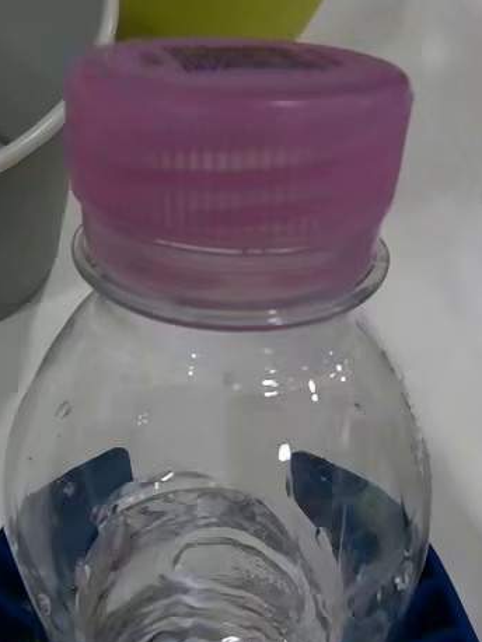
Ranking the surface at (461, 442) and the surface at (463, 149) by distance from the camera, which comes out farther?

surface at (463, 149)

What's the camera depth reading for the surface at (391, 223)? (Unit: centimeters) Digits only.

49.9

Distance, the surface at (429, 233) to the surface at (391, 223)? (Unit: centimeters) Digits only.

3.9

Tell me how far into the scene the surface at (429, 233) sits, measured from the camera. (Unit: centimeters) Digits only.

50.8

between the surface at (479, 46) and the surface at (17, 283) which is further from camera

surface at (479, 46)

